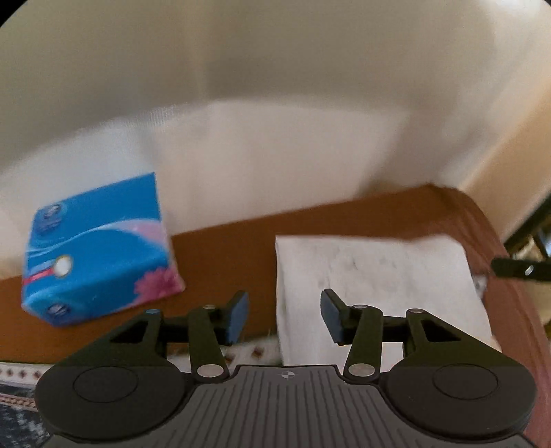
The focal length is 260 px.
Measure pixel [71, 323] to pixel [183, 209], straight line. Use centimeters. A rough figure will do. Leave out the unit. 15
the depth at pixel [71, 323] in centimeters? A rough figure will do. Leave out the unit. 15
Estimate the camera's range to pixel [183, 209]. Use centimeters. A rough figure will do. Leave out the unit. 24
